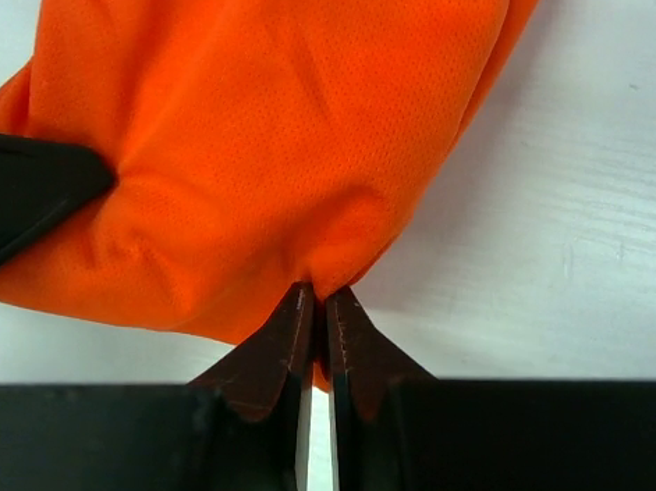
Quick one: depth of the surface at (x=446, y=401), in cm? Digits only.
3.5
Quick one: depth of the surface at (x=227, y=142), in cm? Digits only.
13.0
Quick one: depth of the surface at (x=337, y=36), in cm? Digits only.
12.8
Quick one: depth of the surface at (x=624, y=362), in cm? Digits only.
17.0
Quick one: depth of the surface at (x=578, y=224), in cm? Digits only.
17.1
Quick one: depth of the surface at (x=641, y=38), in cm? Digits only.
16.2
